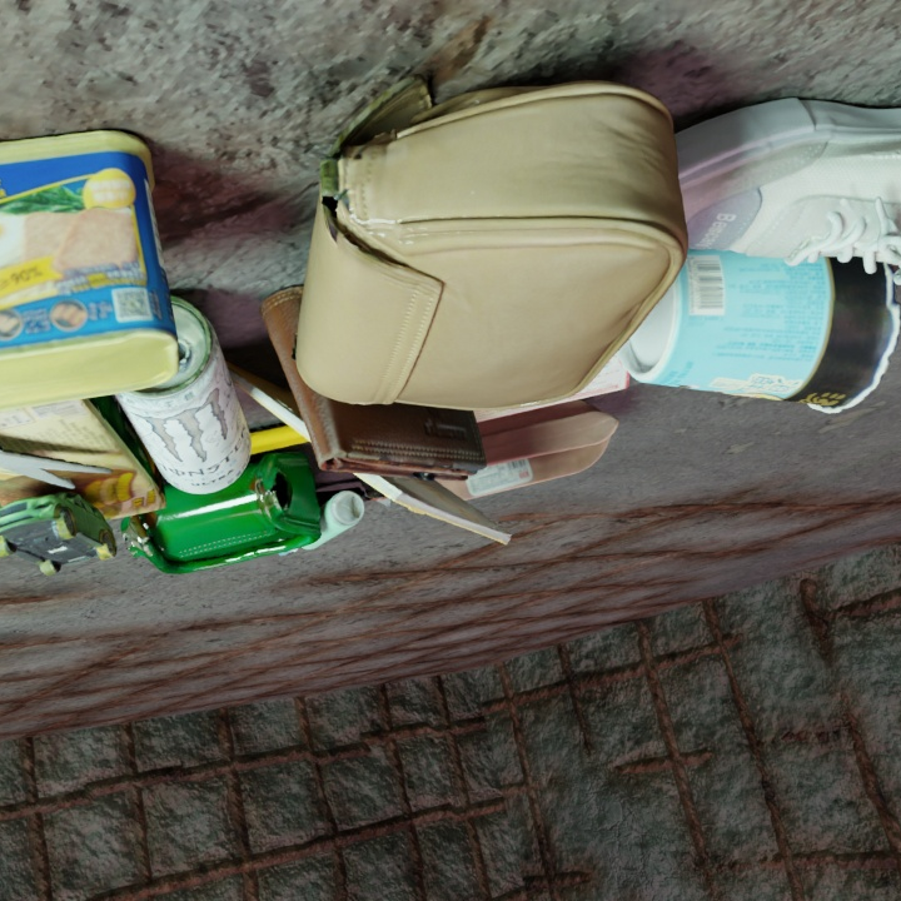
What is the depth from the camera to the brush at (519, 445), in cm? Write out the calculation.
Edges: (440, 481), (611, 440)
Physical size across the line of sight ≈ 13.2 cm
Size in the image = √((611 - 440)² + (481 - 440)²) = 176 px
Focal length ≈ 1150 px
Depth = focal length × physical size / size in the image = 1150 × 13.2 / 176 = 86.2 cm
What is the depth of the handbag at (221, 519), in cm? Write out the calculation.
Edges: (129, 548), (316, 486)
Physical size across the line of sight ≈ 14.3 cm
Size in the image = √((316 - 129)² + (548 - 486)²) = 197 px
Depth = focal length × physical size / size in the image = 1150 × 14.3 / 197 = 83.5 cm
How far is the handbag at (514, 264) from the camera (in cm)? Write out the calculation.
Edges: (309, 244), (687, 244)
Physical size across the line of sight ≈ 16.1 cm
Size in the image = 687 - 309 = 378 px
Depth = focal length × physical size / size in the image = 1150 × 16.1 / 378 = 49.0 cm
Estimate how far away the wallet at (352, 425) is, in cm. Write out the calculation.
Edges: (261, 306), (483, 467)
Physical size across the line of sight ≈ 14.4 cm
Size in the image = √((483 - 261)² + (467 - 306)²) = 274 px
Depth = focal length × physical size / size in the image = 1150 × 14.4 / 274 = 60.4 cm
